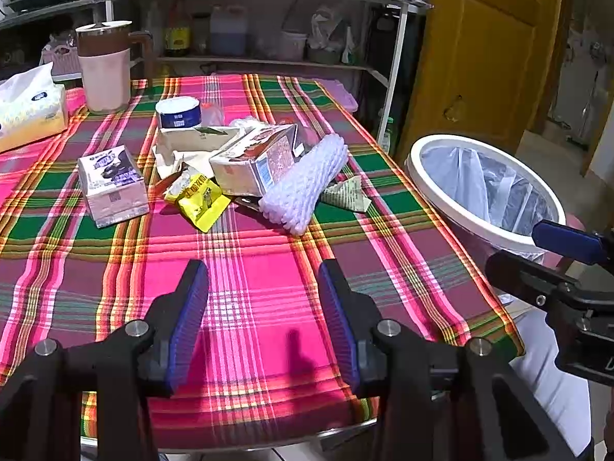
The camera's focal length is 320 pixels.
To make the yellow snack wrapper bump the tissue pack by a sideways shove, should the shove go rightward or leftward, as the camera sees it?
leftward
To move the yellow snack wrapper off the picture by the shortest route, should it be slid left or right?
left
